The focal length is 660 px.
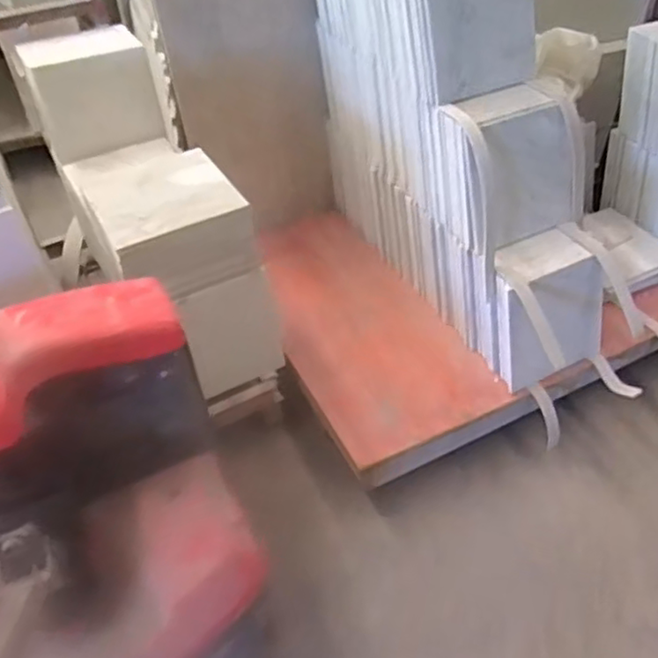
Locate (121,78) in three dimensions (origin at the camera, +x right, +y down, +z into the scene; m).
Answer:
(-0.611, -0.741, 1.995)

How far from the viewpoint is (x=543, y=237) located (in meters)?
1.745

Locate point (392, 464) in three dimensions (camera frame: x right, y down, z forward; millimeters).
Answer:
(159, 338, 1643)

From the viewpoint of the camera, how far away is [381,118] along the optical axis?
1.894 m

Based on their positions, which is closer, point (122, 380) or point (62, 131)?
point (122, 380)

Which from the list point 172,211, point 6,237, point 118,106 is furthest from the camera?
point 118,106

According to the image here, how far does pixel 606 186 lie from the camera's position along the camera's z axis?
2.384 metres

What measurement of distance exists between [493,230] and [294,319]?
2.100ft

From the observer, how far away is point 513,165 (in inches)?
64.88

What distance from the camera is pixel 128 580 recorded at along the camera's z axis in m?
1.105

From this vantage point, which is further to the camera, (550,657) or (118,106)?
(118,106)

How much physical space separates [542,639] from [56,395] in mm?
1138

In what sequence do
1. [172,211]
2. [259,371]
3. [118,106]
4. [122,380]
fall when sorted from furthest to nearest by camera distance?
[118,106] > [259,371] > [172,211] > [122,380]

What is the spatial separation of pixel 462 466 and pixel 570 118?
3.067ft

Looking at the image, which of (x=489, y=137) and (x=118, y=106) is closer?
(x=489, y=137)

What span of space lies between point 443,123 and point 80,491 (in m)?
1.175

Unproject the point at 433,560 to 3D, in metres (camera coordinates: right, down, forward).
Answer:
(0.247, 0.544, 1.540)

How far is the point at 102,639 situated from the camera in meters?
1.039

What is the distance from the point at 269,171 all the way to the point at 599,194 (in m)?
1.228

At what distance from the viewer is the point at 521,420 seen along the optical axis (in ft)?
5.825

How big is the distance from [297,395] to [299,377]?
2.24 inches

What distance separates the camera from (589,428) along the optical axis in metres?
1.883

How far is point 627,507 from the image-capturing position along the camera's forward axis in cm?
177.7
